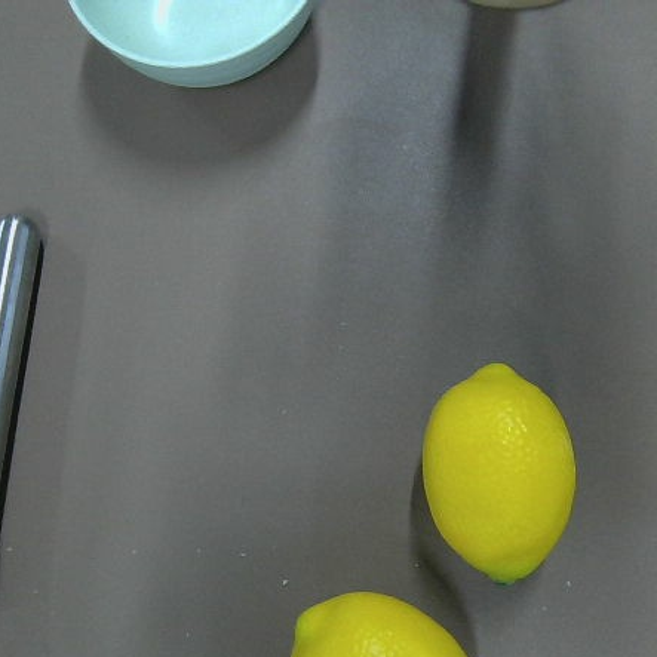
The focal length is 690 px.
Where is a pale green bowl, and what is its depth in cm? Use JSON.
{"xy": [184, 43], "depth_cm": 38.4}
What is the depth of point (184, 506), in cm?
34.7
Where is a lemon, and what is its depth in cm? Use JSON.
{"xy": [497, 444], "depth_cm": 27.8}
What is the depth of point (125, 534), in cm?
34.7
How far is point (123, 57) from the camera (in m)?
0.332
